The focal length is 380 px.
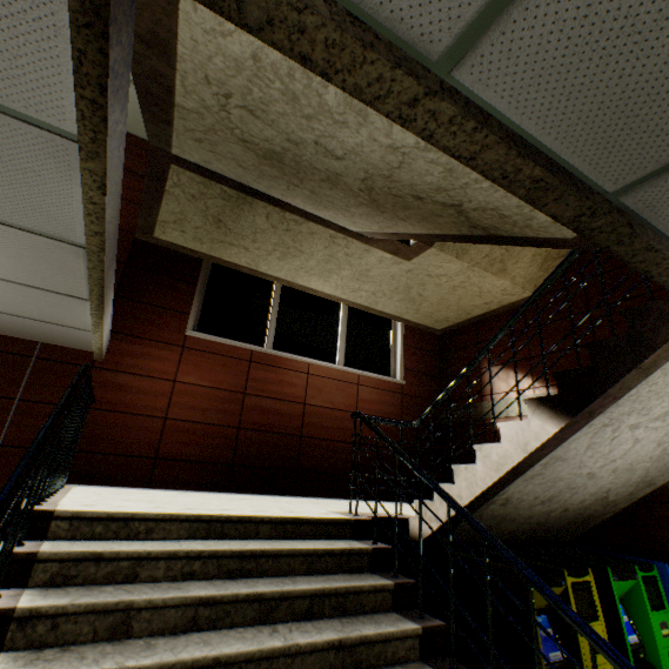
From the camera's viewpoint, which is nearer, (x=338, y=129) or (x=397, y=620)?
(x=338, y=129)

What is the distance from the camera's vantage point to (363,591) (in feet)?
8.98

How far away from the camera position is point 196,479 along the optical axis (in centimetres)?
507

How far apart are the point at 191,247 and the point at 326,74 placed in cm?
499

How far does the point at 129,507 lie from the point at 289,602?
4.43 ft

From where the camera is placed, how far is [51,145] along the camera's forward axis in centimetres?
157

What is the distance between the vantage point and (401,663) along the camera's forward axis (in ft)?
7.96

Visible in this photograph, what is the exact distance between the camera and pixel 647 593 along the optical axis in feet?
10.5

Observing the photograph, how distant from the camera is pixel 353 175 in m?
2.45

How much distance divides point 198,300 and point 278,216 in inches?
74.9

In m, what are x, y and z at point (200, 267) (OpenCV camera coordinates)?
(-2.09, -1.06, 5.83)

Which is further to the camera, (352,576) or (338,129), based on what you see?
(352,576)

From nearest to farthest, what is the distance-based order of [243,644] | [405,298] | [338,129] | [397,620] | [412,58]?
[412,58], [338,129], [243,644], [397,620], [405,298]

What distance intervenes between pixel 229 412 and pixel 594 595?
440cm

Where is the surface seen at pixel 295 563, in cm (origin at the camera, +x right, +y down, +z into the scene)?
(-28, 167, 283)

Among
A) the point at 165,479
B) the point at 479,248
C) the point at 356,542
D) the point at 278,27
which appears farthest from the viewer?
the point at 479,248

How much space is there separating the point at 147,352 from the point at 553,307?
20.2 feet

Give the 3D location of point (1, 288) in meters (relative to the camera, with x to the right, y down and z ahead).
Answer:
(-2.75, -0.39, 3.09)

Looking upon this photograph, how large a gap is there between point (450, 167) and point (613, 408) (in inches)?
89.9

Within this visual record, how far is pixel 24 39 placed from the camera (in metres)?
1.15

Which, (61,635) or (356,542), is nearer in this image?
(61,635)

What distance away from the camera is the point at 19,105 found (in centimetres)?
139

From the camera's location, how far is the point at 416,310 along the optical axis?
7.08m
